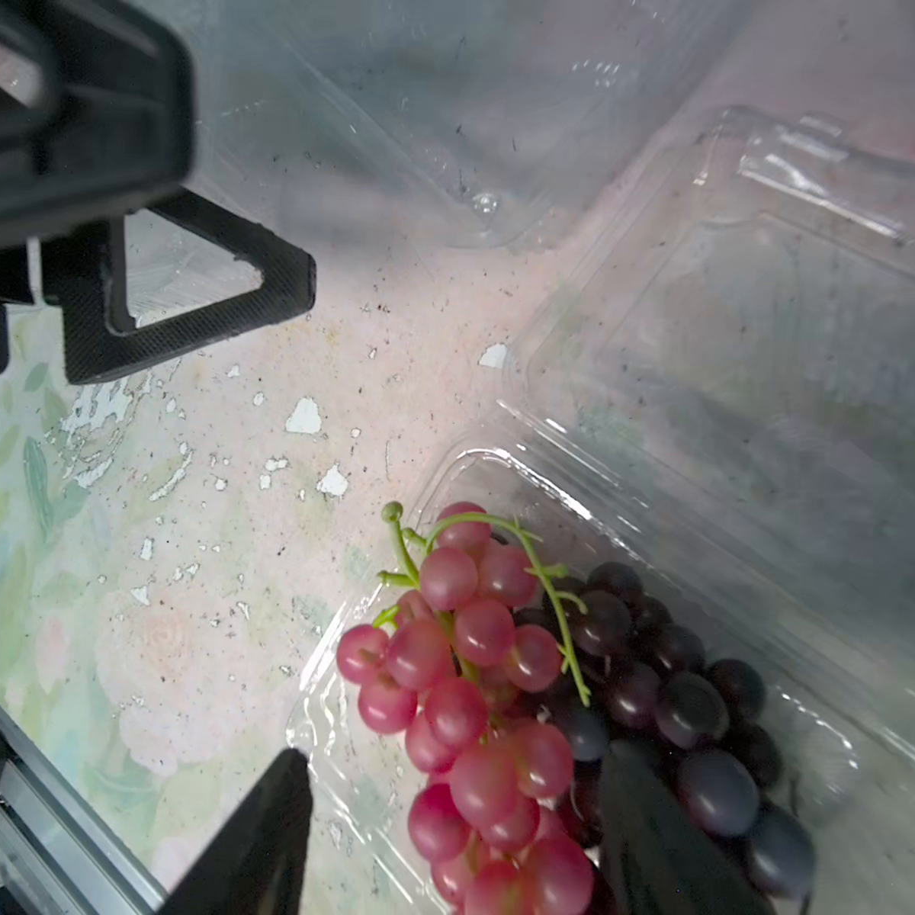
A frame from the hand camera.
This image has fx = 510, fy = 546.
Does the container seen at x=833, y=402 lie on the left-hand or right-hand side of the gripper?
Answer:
right
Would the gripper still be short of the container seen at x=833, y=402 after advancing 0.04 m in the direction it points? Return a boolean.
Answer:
true
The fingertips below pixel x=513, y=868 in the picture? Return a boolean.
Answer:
false
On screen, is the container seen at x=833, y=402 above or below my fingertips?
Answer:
above
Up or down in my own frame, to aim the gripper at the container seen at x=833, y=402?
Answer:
up
